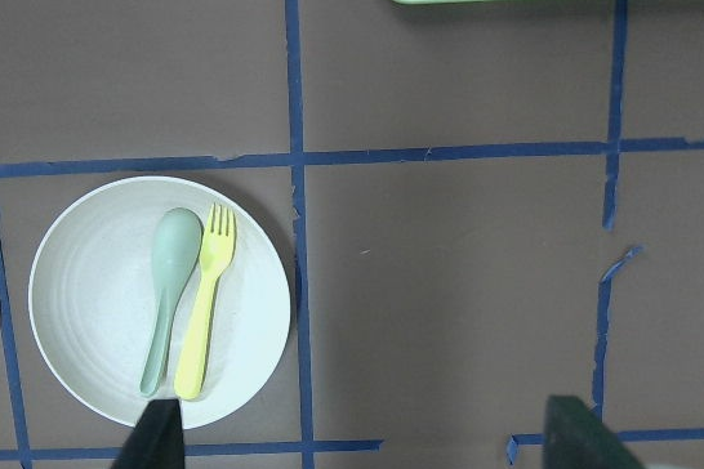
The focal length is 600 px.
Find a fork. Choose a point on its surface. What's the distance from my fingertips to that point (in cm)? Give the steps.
Where the fingertips would meet: pixel (362, 412), depth ≈ 15.9 cm
Fork: pixel (221, 228), depth ≈ 46.0 cm
Ahead = object depth - fingertip depth = 46.0 - 15.9 = 30.1 cm
Right of the fingertips ≈ -8.6 cm
Down from the fingertips ≈ -6.7 cm
Distance = √(ahead² + right² + down²) = √(30.1² + (-8.6)² + (-6.7)²) = 32.0 cm
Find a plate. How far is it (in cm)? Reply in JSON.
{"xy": [92, 306], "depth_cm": 48.1}
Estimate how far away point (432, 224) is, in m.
0.466
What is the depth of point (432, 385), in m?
0.491
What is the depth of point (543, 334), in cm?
48.1
